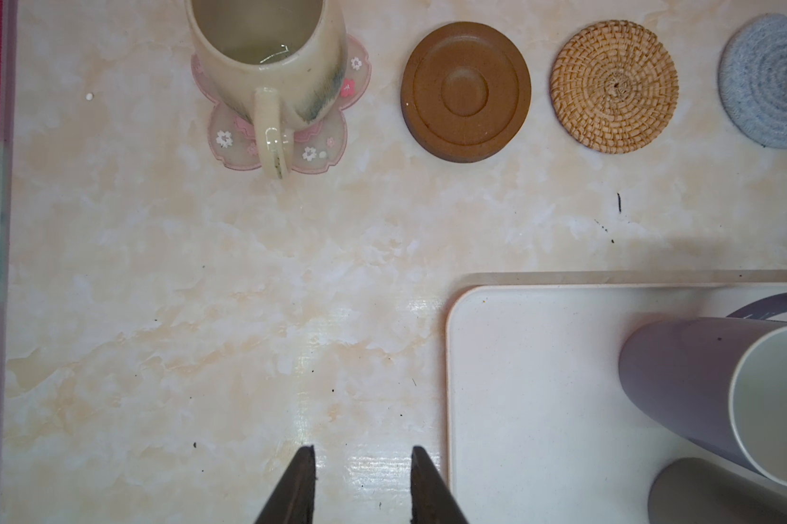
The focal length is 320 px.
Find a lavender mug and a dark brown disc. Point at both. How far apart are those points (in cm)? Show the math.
Lavender mug: at (725, 378), depth ≈ 18.4 cm
Dark brown disc: at (465, 90), depth ≈ 27.4 cm
Difference in the image plane ≈ 23.9 cm
Depth difference = 27.4 - 18.4 = 9.0 cm
Straight-line distance = √(difference in the image plane² + depth difference²) = √(23.9² + 9.0²) = 25.5 cm
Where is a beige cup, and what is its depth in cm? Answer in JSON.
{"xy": [300, 52], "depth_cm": 18.7}
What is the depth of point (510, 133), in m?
0.27
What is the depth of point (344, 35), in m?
0.22
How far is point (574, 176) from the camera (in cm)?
27.7
